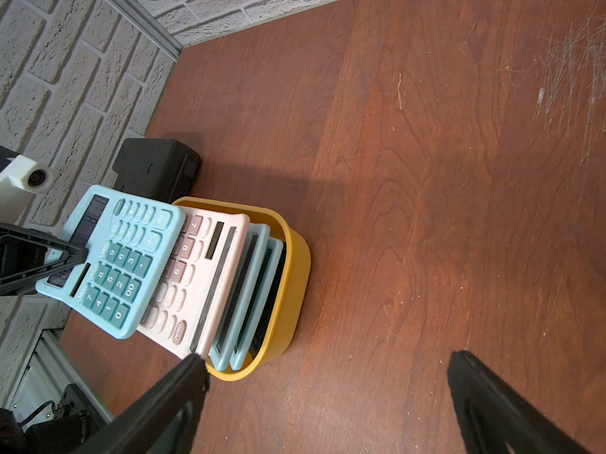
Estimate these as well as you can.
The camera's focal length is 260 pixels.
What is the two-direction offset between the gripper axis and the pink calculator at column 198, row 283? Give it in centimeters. The sideways and vertical offset from the gripper's axis to the pink calculator at column 198, row 283 is 11.7 cm to the left and 5.8 cm down.
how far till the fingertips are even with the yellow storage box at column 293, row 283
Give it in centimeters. Looks like 14.3 cm.
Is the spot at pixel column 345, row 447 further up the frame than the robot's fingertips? No.
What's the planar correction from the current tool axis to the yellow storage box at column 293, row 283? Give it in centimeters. Move 3.8 cm to the left and 7.9 cm down.
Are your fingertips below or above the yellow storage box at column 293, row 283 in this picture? The fingertips appear below the yellow storage box at column 293, row 283 in the picture.
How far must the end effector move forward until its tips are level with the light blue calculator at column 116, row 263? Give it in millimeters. Approximately 152 mm.
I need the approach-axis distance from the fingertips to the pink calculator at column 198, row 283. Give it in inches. Around 4.6 in forward.
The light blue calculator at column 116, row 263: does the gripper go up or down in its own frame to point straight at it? Move down.
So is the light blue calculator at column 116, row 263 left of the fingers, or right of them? Left, I think.
